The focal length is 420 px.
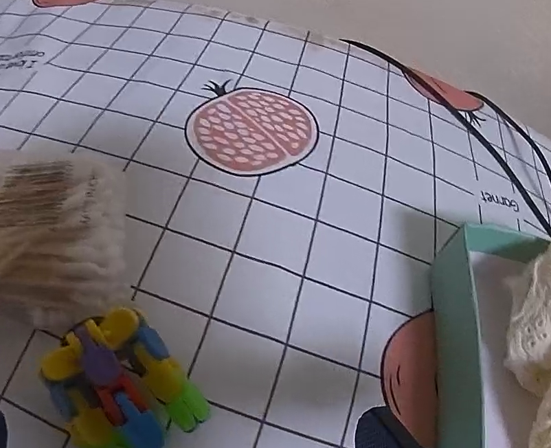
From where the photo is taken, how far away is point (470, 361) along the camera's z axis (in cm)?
12.8

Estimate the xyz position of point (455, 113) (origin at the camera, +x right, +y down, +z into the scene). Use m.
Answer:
(0.121, -0.075, 0.256)

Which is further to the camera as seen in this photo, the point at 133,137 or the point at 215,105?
the point at 215,105

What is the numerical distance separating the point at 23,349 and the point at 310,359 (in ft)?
0.336

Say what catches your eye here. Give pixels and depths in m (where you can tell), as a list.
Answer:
- black cable [535, 139]
- teal box [452, 322]: 0.147 m

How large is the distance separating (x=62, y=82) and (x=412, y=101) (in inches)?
8.29

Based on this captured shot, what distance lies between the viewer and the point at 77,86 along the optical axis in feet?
0.686

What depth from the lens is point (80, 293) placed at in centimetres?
11.9

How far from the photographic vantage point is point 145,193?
0.172m

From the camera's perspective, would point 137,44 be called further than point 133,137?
Yes

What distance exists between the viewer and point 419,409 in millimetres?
141

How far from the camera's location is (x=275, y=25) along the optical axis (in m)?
0.275

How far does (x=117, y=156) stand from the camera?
0.182 meters

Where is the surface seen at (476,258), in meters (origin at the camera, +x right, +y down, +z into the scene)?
(0.088, 0.011, 0.168)

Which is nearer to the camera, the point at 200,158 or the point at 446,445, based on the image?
the point at 446,445

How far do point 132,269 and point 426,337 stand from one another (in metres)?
0.119

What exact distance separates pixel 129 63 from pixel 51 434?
8.01 inches

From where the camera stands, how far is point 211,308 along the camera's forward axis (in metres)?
0.148
